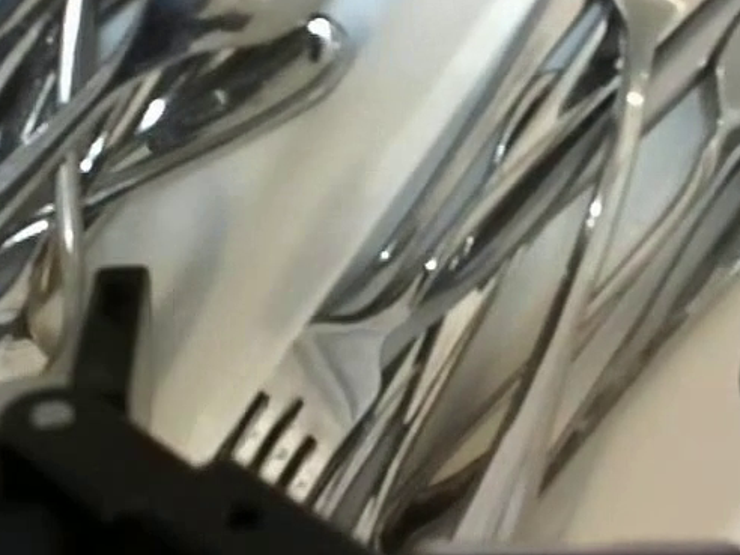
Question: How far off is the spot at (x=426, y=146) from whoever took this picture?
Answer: 20.1 cm

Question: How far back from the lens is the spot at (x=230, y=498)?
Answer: 9.5 cm

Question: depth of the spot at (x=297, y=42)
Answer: 20.7 cm

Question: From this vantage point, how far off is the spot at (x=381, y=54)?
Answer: 20.9 cm

